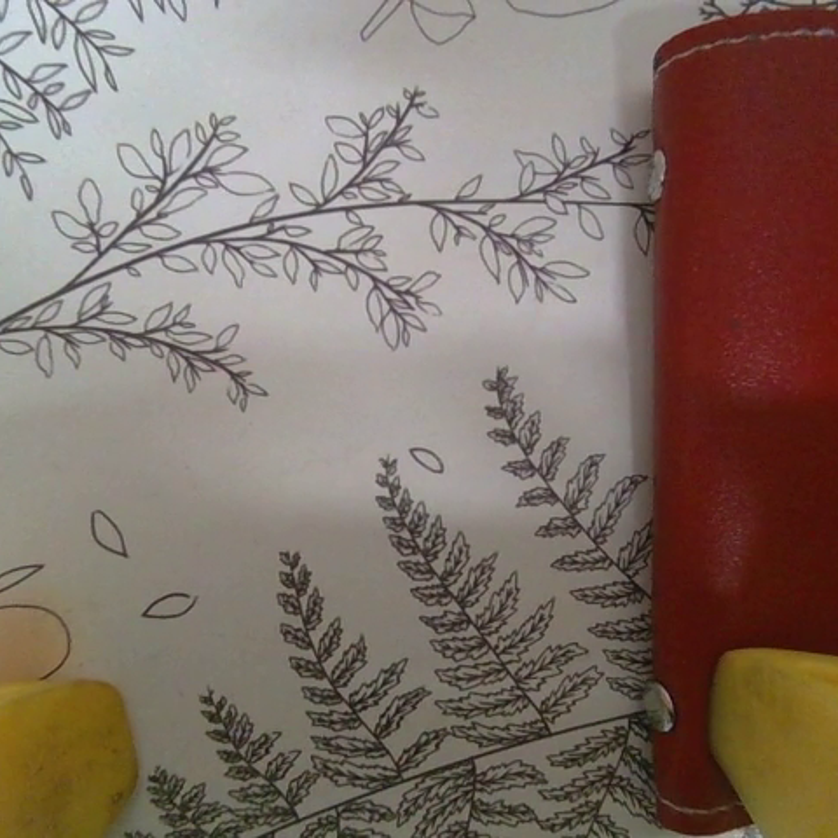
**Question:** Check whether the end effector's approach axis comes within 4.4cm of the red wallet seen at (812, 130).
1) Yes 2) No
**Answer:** 2)

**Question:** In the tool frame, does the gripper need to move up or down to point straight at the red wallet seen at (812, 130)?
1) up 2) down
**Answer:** 1)

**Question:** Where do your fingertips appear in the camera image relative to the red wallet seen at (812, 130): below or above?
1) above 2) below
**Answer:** 2)

